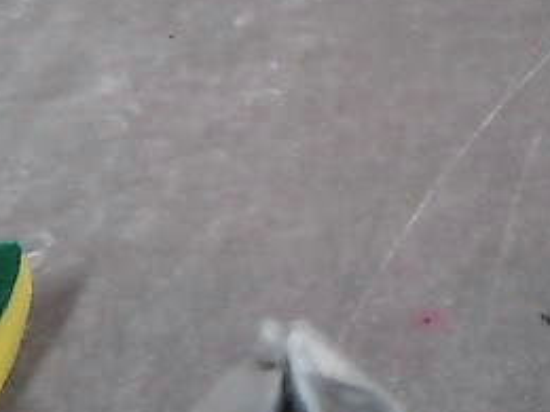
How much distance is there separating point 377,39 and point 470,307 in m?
0.205

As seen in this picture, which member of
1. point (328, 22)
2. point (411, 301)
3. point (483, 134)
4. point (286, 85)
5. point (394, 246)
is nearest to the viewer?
point (411, 301)

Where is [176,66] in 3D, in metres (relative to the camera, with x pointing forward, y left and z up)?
(0.491, 0.051, 0.072)

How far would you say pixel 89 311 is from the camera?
1.121ft

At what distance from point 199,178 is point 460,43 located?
0.151 m

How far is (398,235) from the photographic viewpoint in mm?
346

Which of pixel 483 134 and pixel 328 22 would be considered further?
pixel 328 22

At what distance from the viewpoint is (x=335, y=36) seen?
19.20 inches

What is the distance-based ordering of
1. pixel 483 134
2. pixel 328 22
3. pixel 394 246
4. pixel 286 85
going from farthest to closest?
1. pixel 328 22
2. pixel 286 85
3. pixel 483 134
4. pixel 394 246

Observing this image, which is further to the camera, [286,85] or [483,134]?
[286,85]

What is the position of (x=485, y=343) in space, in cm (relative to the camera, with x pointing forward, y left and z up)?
(29.6, -6.5, -4.3)

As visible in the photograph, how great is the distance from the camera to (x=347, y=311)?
0.319 m

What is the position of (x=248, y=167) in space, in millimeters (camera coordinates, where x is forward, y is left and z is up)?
(399, 11, 16)

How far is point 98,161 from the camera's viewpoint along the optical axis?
42.5 centimetres

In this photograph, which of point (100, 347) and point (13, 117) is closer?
point (100, 347)

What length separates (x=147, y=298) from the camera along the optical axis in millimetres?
342

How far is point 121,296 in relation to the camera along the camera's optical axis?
345 millimetres

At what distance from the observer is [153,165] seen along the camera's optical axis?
414mm

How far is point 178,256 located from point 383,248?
77 millimetres

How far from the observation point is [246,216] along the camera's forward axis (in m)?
0.373

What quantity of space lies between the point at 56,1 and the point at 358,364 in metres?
0.380

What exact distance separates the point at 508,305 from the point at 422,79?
0.517 ft

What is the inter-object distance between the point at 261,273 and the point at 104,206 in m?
0.088
